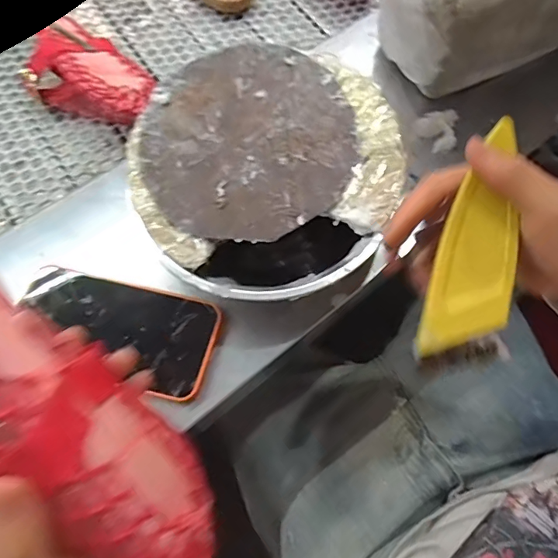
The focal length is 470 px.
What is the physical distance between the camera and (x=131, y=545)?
224mm

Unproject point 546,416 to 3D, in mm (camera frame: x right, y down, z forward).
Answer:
(280, 143, 470)

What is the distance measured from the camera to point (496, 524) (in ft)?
1.287

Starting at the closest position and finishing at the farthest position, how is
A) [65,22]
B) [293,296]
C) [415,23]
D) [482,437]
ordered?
[293,296]
[415,23]
[482,437]
[65,22]

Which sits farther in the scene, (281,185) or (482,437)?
(482,437)

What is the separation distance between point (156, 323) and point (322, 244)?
15.4cm

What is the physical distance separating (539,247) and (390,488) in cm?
31.1

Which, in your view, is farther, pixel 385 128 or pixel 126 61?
pixel 126 61

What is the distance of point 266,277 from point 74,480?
235mm

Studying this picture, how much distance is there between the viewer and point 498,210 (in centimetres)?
24.7

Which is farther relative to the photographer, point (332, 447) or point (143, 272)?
point (332, 447)

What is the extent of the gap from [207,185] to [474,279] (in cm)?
21.8

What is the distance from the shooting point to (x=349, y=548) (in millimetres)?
450

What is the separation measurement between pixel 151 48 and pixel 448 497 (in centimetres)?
56.9

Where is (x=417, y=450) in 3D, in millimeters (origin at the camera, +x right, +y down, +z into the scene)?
(142, 173, 479)

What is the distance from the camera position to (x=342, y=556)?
1.476 ft

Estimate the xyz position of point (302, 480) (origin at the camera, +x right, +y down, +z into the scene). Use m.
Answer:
(0.026, 0.197, 0.481)

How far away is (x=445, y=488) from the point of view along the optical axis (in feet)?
1.455

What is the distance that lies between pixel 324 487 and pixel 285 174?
30.7 centimetres

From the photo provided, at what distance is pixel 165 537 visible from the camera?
0.239 meters

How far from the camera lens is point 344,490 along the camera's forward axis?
46.9 cm

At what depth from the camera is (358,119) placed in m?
0.384

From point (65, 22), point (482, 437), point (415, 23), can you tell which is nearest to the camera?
point (415, 23)
